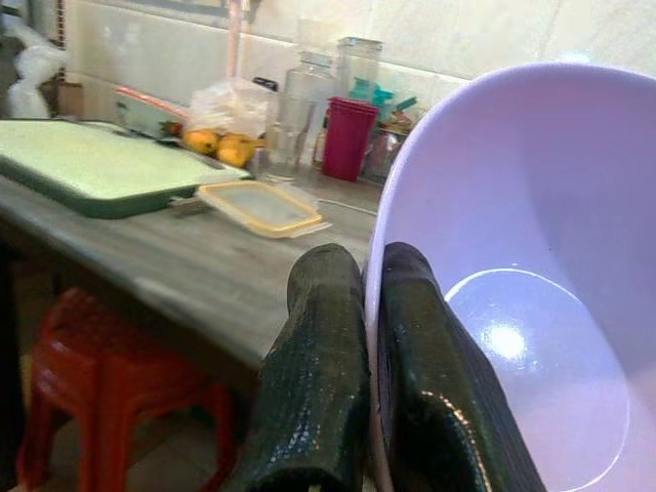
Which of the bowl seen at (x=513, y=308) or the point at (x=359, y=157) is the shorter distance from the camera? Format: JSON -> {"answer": "bowl seen at (x=513, y=308)"}
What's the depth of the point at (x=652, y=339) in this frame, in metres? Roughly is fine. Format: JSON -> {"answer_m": 0.13}
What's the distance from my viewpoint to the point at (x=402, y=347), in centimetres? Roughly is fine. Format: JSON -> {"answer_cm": 6}
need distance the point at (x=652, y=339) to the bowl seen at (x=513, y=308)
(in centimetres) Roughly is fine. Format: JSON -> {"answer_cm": 4}
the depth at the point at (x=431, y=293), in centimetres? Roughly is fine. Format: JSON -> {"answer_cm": 7}
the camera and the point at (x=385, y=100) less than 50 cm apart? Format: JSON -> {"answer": false}
